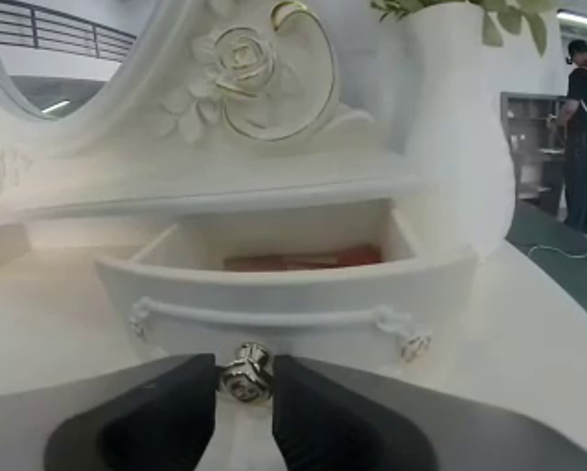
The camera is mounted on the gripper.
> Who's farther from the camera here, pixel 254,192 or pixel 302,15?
pixel 302,15
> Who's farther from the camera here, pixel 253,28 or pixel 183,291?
pixel 253,28
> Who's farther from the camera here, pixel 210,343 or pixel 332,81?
pixel 332,81
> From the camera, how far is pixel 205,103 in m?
0.254 metres
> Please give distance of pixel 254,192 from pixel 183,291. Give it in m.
0.070 metres
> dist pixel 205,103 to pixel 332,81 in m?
0.128 metres
